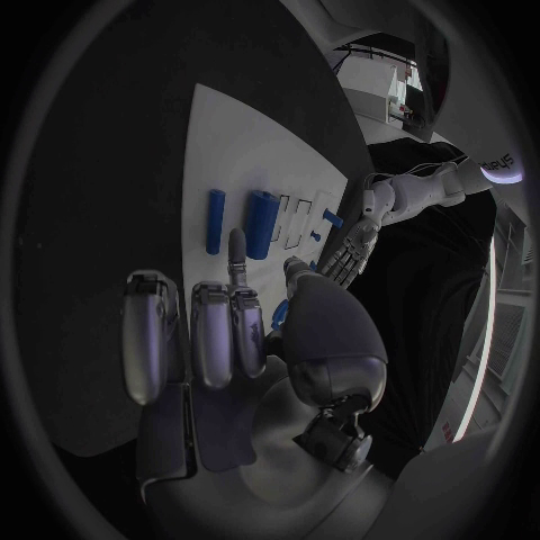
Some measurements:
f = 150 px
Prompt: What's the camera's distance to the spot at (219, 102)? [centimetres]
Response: 8.6cm

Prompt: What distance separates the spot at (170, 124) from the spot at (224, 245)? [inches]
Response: 4.1in

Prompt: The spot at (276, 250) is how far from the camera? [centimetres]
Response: 24.2cm

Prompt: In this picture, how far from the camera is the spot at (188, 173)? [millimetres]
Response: 98mm

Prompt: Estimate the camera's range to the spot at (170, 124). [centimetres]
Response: 7.3cm

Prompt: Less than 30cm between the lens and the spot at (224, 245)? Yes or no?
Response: yes

